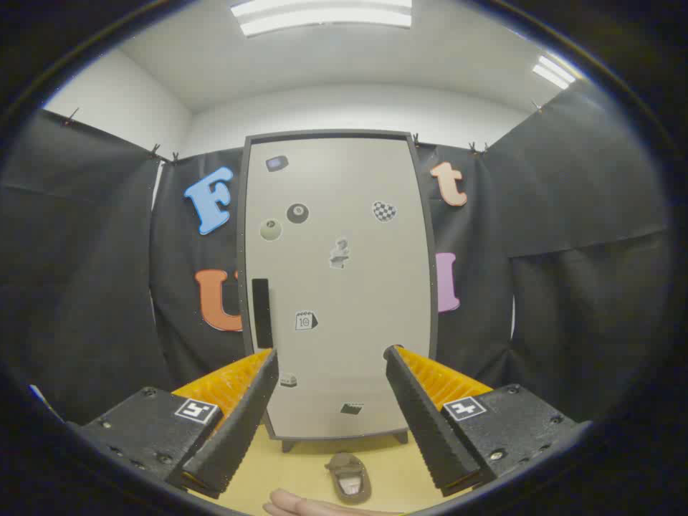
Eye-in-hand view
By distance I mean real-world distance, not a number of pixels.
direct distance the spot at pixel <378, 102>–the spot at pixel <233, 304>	213.4 centimeters
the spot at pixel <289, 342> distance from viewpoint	43.6 centimeters
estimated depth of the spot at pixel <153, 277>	98.5 centimeters
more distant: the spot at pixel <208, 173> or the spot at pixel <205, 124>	the spot at pixel <205, 124>
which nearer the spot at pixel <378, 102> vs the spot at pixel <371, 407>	the spot at pixel <371, 407>
